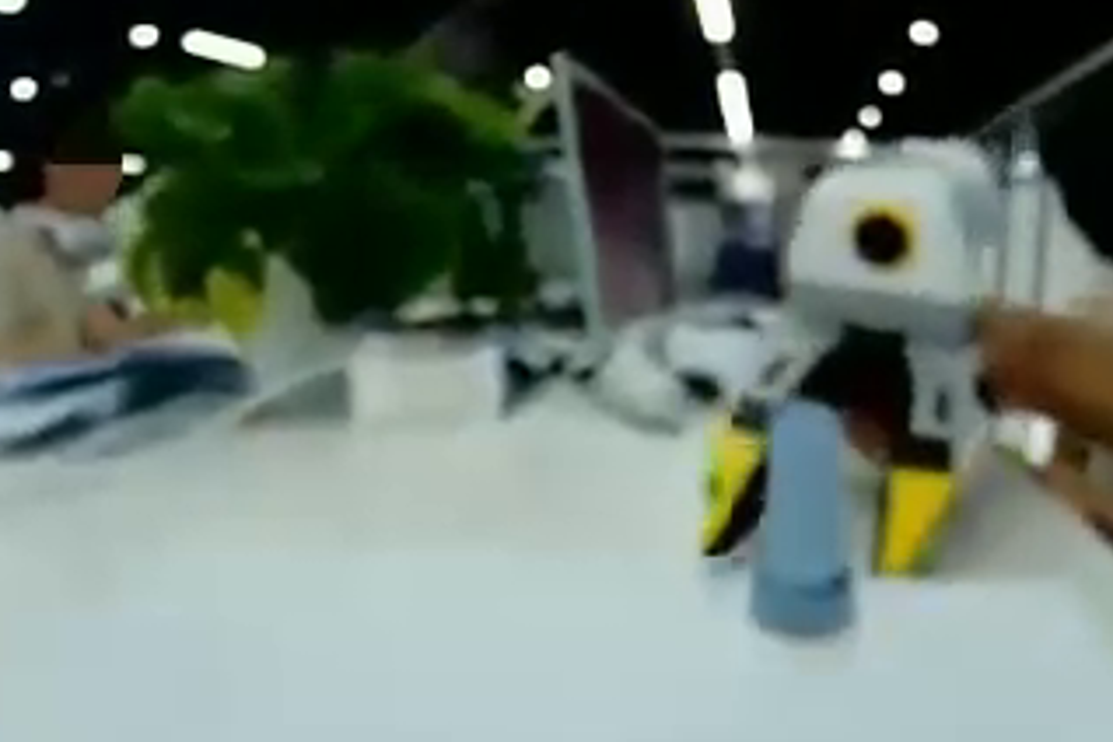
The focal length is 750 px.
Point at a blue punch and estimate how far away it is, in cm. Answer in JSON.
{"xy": [803, 558], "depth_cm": 18.3}
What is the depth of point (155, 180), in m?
0.403
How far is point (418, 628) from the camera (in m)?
0.200
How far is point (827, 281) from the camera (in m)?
0.281
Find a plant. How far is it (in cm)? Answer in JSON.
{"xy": [358, 166], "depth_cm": 41.1}
